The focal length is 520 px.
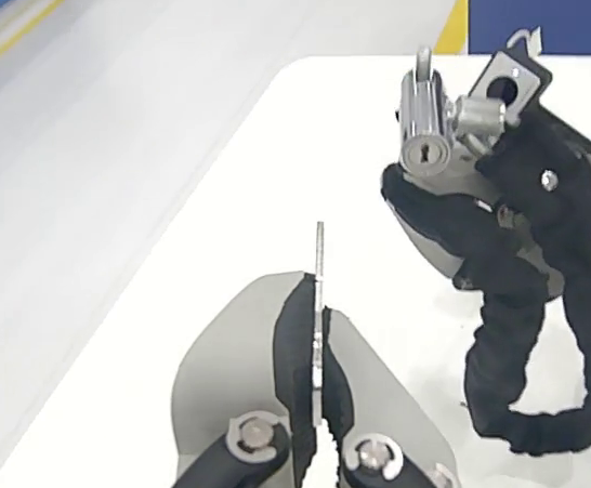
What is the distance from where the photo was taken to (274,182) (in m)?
0.652

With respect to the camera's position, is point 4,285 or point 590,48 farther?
point 4,285

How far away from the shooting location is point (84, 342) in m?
1.408

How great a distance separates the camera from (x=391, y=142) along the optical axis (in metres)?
0.651

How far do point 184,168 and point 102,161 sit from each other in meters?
0.358

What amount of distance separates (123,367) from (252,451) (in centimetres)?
46.5

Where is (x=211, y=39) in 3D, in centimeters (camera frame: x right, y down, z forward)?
(-36.6, -89.0, 241.6)

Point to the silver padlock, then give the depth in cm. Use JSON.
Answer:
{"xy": [423, 120], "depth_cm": 20.1}

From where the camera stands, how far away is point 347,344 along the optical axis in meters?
0.116

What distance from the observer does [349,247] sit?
0.548 metres

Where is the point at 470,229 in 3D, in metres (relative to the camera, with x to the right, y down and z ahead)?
(0.071, -0.006, 0.211)

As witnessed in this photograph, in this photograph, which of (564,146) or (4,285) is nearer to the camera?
(564,146)

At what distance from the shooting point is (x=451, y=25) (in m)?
2.019

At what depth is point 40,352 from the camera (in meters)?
1.418

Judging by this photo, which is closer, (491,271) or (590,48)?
(491,271)

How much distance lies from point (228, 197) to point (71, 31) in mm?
2652

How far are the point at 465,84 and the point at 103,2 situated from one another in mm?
2878

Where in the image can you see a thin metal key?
(318, 268)

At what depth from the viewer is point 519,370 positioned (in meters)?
0.236
